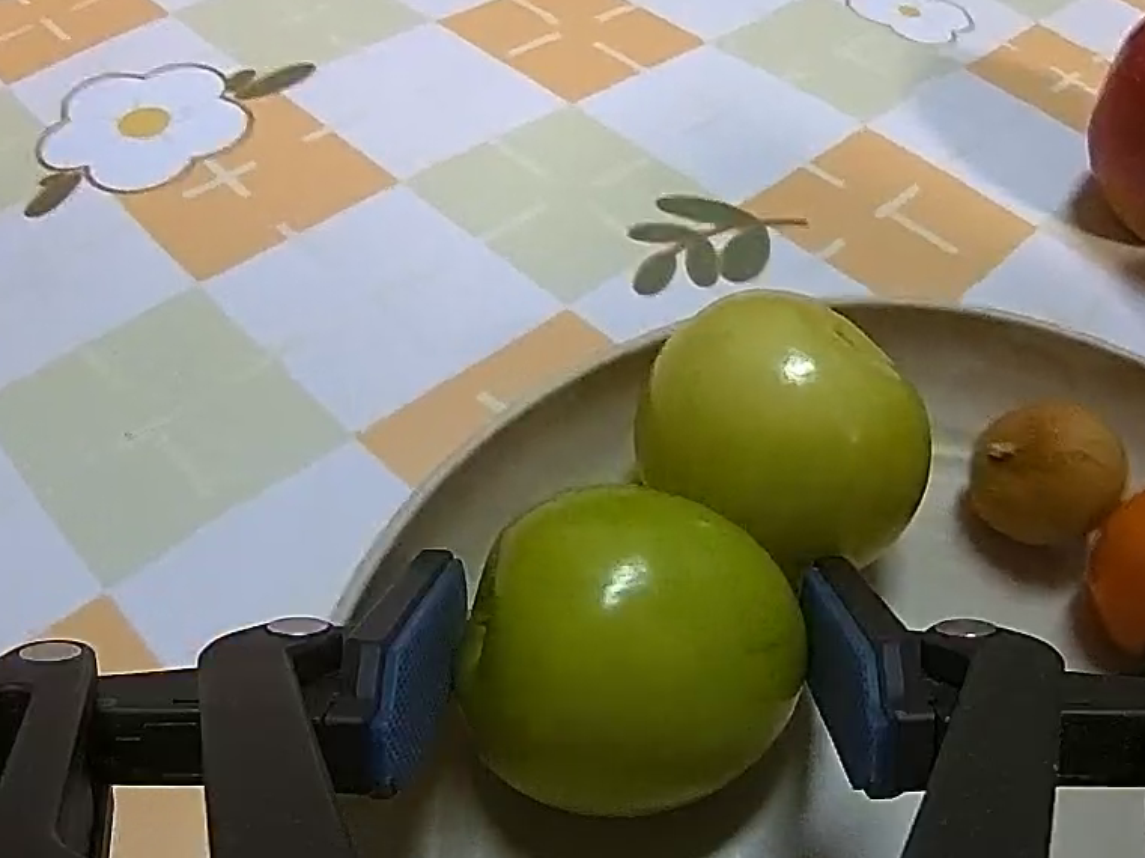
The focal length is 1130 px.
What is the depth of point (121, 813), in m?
0.15
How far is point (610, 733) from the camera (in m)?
0.13
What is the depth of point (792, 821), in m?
0.16
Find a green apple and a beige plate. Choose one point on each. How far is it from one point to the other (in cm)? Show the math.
Green apple: pixel (637, 651), depth ≈ 13.0 cm
Beige plate: pixel (787, 827), depth ≈ 15.6 cm
Gap in the image plane ≈ 4.4 cm
Depth gap = 15.6 − 13.0 = 2.6 cm
Total distance = √(gap in the image plane² + depth gap²) = √(4.4² + 2.6²) = 5.1 cm
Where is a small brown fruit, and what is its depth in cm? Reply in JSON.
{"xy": [1046, 474], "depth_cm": 18.3}
